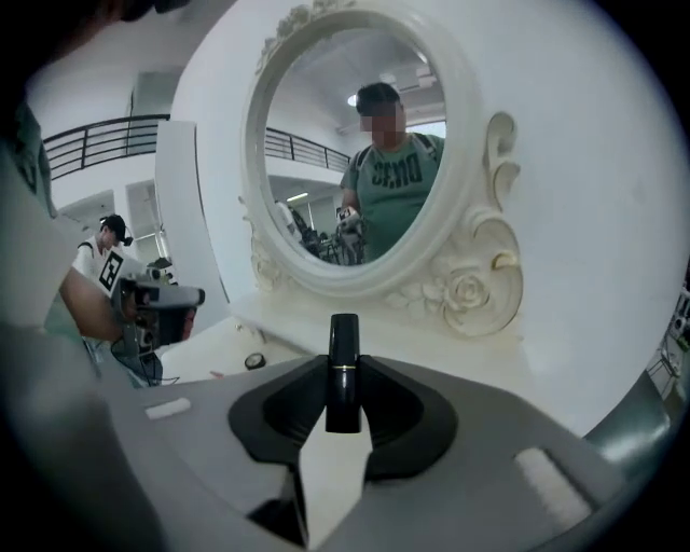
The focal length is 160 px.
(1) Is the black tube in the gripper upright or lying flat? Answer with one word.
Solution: Upright
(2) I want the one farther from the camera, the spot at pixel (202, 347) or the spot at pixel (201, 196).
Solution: spot at pixel (201, 196)
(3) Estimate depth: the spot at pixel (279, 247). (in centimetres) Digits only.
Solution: 39.2
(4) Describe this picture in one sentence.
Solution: A gripper holds a small black tube with a thin gold band in front of a white vanity with an ornate oval mirror, which reflects a person in a cap and green shirt, while another person works in the background on the left.
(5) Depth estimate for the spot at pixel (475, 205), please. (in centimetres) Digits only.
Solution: 15.6
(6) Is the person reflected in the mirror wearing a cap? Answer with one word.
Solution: Yes
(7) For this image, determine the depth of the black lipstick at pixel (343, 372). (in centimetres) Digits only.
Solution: 9.9
